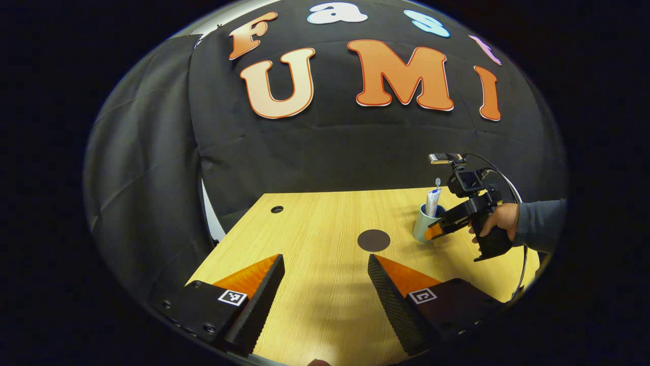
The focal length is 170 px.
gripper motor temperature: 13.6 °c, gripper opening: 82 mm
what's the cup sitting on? the light wooden table
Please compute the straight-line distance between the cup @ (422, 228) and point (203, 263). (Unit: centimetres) 71.4 centimeters or so.
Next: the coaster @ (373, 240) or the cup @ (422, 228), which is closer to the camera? The cup, it seems.
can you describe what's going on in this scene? a wooden table stands in front of black fabric with big colorful letters on it. on the right, a person's hand holds a black gripper device by a cup with something standing in it. the jaws of the camera's own gripper, with orange parts and small square markers, show at the bottom.
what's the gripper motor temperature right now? the gripper motor is at 13.6 °c.
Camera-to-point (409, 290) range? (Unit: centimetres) The depth is 7.6 centimeters.
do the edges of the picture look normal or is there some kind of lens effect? fisheye look with black corners
